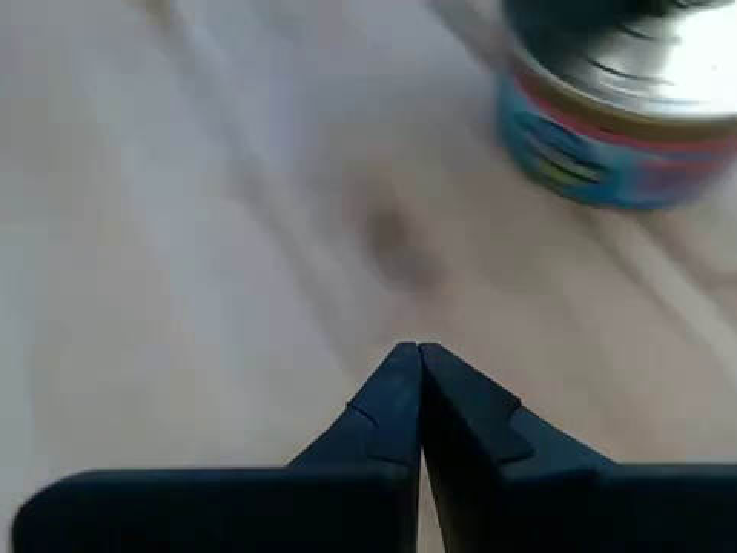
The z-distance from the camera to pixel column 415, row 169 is 16.6 cm.
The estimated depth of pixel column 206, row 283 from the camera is 15.8 cm.
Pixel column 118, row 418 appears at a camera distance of 14.3 cm.
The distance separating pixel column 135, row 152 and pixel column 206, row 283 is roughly 6.5 cm.
